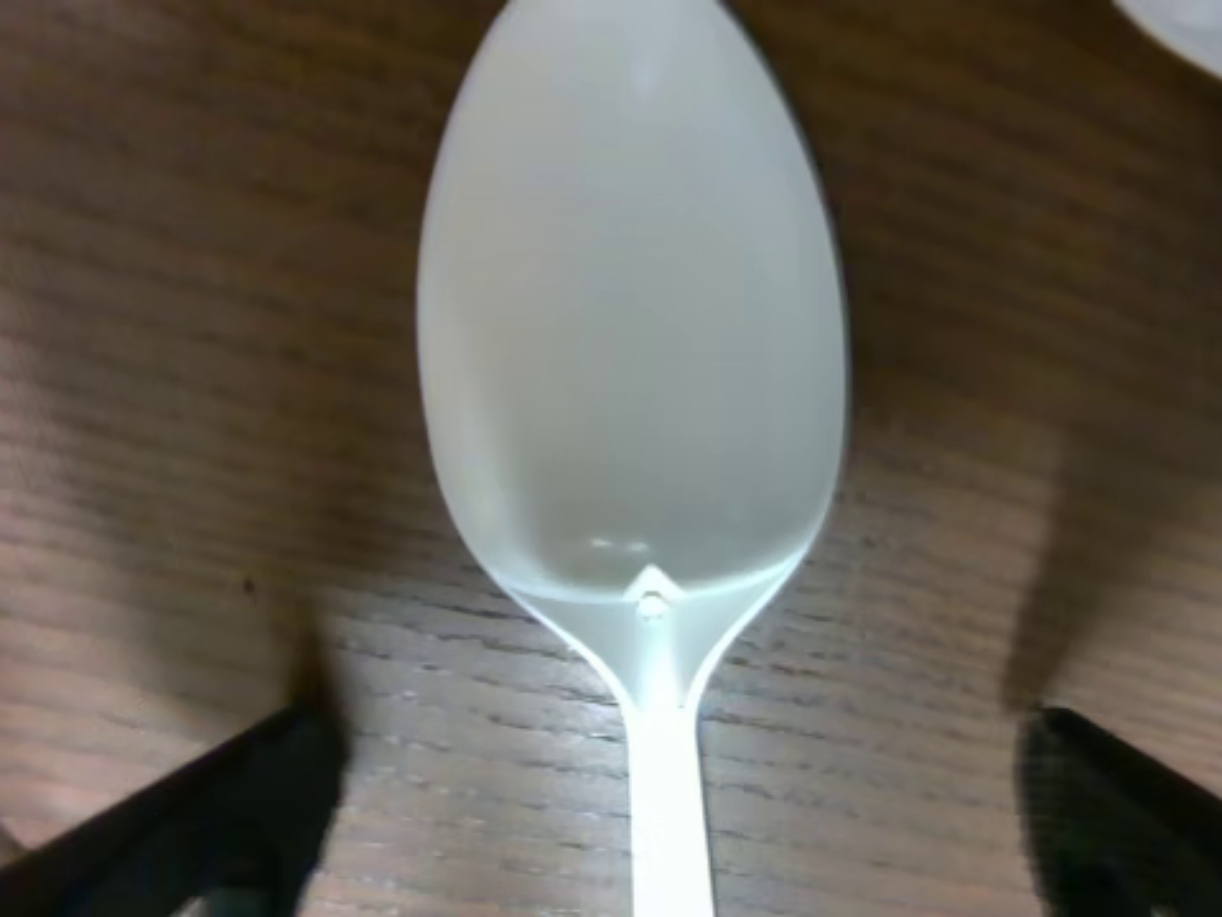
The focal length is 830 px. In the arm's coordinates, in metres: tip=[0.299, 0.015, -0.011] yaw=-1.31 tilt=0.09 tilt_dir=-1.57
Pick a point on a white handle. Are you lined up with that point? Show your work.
White handle: at (665, 760)
Where the gripper would land: (657, 733)
Gap right in the image ≈ 0.001 m
Gap up in the image ≈ -0.005 m
Image right, in the arm's axes = (cos(yaw), sin(yaw)) = (cos(-1.31), sin(-1.31)) = (0.258, -0.966)
Image up, in the arm's axes = (-sin(yaw), cos(yaw)) = (0.966, 0.258)
Move = gap right × image right + gap up × image up = 0.001 × (0.258, -0.966) + (-0.005) × (0.966, 0.258) = (-0.005, -0.002) m
New position = tip + move = (0.299, 0.015) + (-0.005, -0.002) = (0.294, 0.013) m
Distance to move = √((-0.005)² + (-0.002)²) = 0.005 m
Lined up (within 0.02 m)? 0.005 < 0.02, so yes
